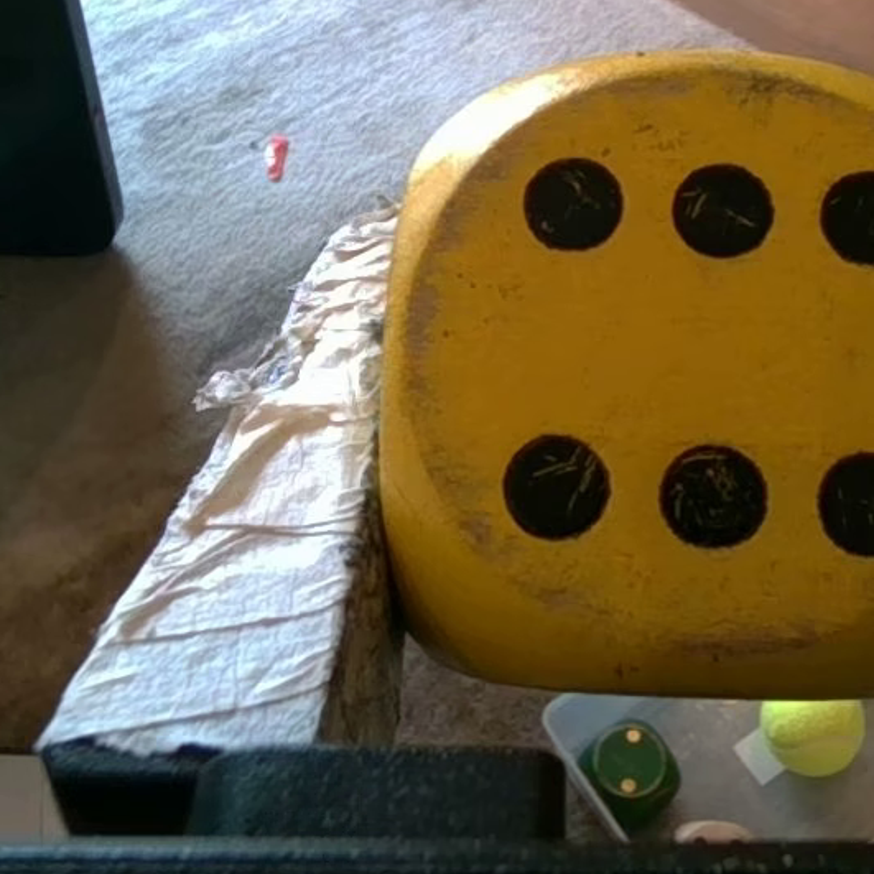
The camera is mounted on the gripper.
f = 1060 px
If paper is unrolled rightward across the image from beyond both, which of the tennis ball or the dark green die at column 627, row 767 vanishes under it second?
A. the tennis ball
B. the dark green die

A.

Wiping the photo from its right edge toward its left edge, which gets reached sooner, the dark green die at column 627, row 767 or the tennis ball?
A. the dark green die
B. the tennis ball

B.

